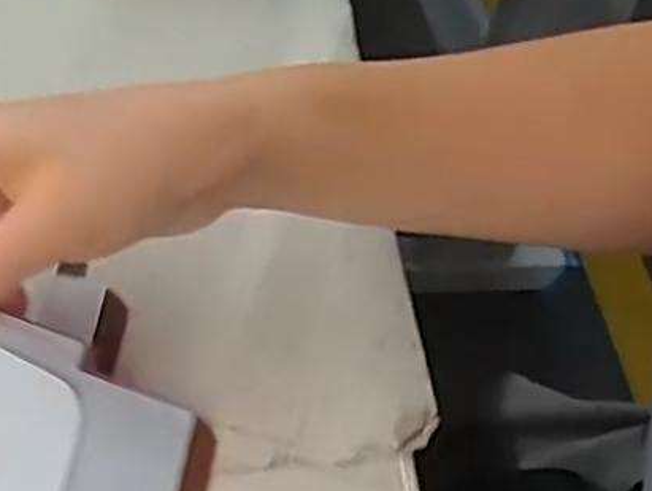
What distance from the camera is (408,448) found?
0.335 m

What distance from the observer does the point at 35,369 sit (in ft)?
0.990

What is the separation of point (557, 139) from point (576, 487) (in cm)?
16.8

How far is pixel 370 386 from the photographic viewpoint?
0.350 m

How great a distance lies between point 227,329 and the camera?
1.162ft

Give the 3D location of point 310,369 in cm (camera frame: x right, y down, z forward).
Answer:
(-0.6, 4.4, 35.1)

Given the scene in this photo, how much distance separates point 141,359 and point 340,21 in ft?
0.687

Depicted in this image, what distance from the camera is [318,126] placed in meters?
0.308

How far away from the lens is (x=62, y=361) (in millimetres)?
308

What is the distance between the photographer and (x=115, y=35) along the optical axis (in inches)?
18.40

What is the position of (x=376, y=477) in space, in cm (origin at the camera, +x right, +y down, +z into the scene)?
(1.6, 7.7, 33.0)

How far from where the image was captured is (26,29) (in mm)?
460

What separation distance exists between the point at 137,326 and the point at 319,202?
0.081 metres

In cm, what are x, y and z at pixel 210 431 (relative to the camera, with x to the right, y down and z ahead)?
(-4.0, 6.3, 32.8)

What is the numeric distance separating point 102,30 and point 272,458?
0.801 feet

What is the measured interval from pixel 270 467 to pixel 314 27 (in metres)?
0.234

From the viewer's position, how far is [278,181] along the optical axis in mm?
317

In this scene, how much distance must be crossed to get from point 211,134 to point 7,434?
0.112 metres
